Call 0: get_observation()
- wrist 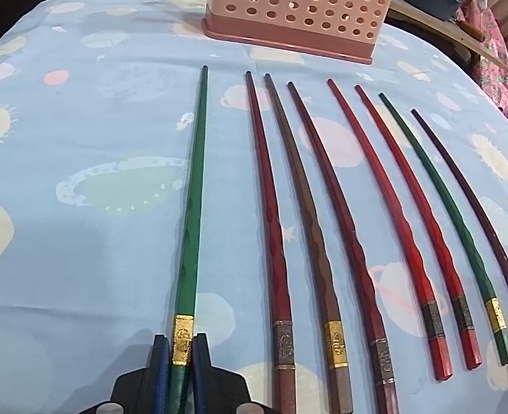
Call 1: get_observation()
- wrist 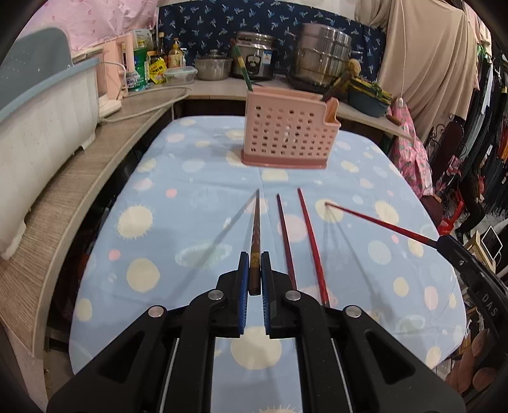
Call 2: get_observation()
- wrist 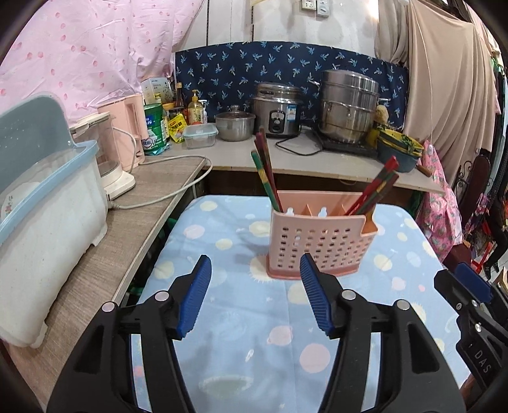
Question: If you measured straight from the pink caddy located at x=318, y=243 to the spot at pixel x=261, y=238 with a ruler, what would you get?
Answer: 16 cm

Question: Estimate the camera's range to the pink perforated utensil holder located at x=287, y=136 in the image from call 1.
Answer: 34 cm

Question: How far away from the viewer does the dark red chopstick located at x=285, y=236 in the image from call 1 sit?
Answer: 27 cm

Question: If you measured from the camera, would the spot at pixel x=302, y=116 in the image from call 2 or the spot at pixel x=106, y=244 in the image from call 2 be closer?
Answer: the spot at pixel x=106, y=244 in the image from call 2

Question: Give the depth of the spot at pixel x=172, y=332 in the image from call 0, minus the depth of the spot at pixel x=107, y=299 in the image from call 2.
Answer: -8 cm

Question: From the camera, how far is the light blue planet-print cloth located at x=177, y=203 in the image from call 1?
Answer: 29 cm

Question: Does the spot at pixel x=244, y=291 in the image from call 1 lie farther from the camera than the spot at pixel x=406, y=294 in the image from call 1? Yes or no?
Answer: no

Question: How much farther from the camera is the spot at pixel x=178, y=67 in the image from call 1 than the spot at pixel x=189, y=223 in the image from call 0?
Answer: 56 cm

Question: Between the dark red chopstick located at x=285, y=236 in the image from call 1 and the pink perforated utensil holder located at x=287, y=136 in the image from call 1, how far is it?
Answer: 18 cm

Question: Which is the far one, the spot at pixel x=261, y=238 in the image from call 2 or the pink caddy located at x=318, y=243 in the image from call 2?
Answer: the spot at pixel x=261, y=238 in the image from call 2

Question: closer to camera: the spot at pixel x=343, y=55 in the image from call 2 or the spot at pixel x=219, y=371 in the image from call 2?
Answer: the spot at pixel x=219, y=371 in the image from call 2

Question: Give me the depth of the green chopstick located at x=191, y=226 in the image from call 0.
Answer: 15 cm

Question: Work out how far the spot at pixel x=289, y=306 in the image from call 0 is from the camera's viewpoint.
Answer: 14 cm

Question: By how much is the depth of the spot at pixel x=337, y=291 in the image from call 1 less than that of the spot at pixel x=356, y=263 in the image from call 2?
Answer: 10 cm

